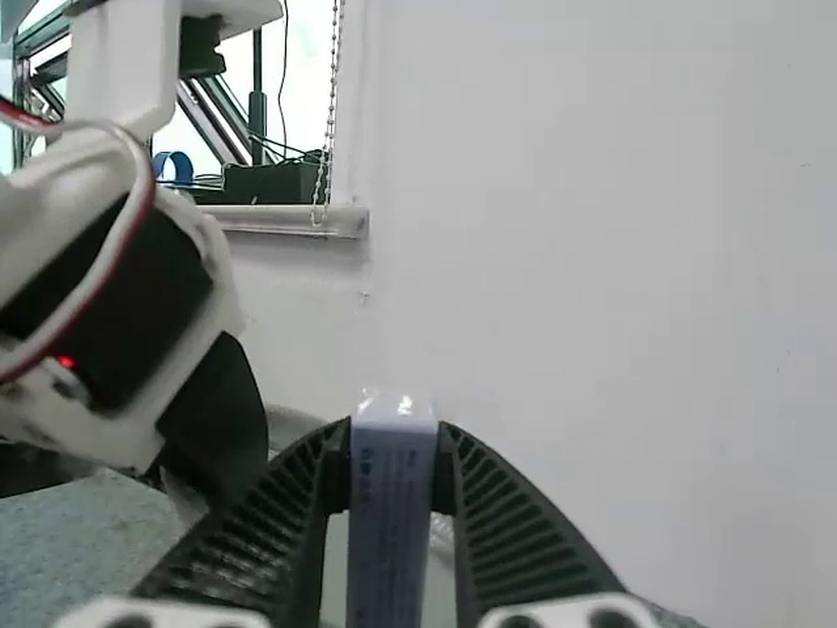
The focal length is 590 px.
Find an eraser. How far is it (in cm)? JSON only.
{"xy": [392, 523], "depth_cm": 12.2}
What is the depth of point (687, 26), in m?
0.398
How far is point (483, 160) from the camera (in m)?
0.513
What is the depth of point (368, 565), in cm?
12.4
